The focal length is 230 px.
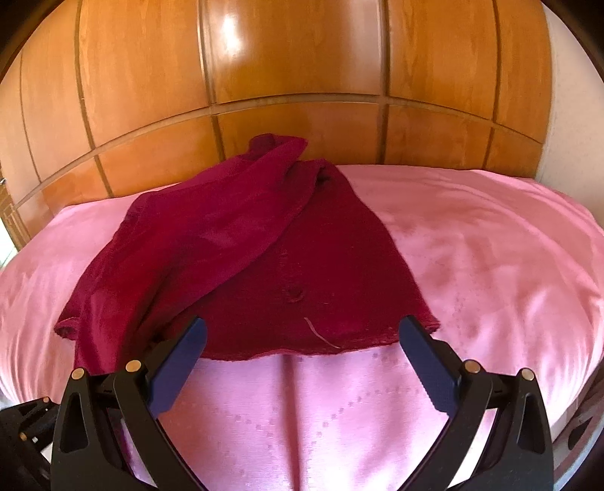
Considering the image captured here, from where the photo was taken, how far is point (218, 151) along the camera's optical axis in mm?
503

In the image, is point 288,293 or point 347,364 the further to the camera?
point 288,293

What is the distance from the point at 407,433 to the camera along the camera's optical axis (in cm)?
11.6

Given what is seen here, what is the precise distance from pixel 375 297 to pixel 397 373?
68 millimetres

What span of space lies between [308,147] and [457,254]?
1.363 feet

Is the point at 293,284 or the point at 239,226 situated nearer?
the point at 293,284

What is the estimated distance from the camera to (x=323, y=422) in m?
0.13

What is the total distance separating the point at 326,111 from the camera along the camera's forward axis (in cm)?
46.2

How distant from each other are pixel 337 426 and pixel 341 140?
1.812 ft

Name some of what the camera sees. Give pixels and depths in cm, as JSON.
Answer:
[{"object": "pink cover", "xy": [472, 245], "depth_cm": 25.2}]

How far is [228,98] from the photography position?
16.42 inches

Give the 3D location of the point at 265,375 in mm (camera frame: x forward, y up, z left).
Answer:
(164, -96, 28)

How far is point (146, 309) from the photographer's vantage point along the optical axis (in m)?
0.17

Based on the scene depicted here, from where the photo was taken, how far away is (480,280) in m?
0.21

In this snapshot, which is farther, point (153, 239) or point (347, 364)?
point (153, 239)

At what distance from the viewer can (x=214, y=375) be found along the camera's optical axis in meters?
0.16

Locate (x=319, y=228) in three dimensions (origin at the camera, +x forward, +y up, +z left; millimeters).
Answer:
(273, 28, -21)

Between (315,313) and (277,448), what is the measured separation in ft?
0.36
